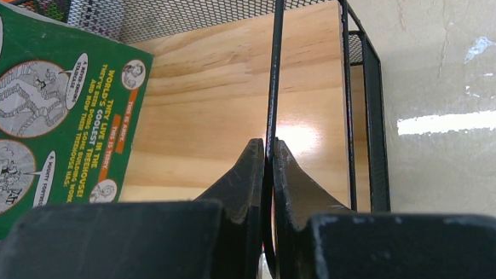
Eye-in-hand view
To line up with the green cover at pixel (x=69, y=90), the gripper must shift left.
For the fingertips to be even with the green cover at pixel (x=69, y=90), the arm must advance 2 inches.
